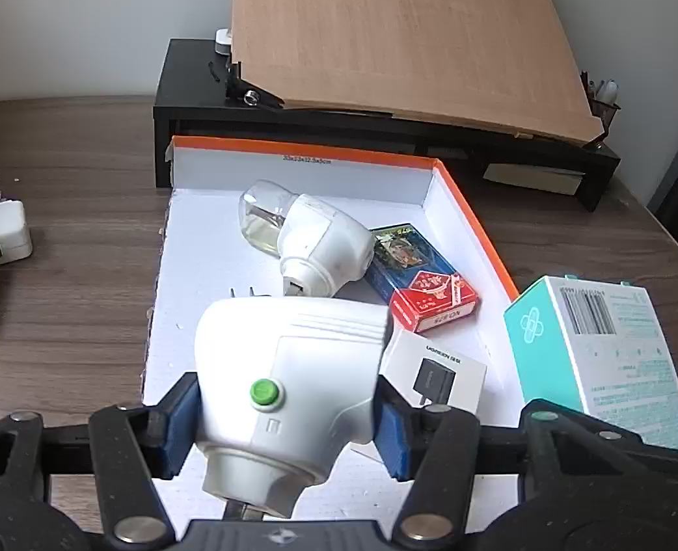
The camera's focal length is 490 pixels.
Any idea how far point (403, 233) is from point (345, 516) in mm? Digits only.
216
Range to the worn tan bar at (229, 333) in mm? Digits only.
no worn tan bar visible
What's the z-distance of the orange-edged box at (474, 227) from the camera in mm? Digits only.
351
